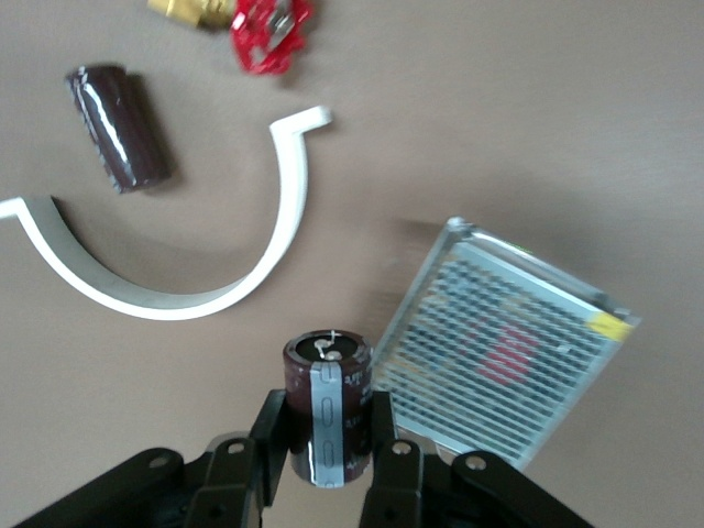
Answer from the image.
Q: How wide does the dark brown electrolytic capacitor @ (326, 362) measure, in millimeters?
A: 28
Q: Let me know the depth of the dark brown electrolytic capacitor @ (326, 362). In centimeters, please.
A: 14.1
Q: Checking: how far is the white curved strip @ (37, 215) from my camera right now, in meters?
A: 0.240
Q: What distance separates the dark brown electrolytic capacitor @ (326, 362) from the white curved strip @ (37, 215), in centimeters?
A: 20.7
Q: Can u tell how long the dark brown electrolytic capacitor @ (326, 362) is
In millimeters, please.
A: 54
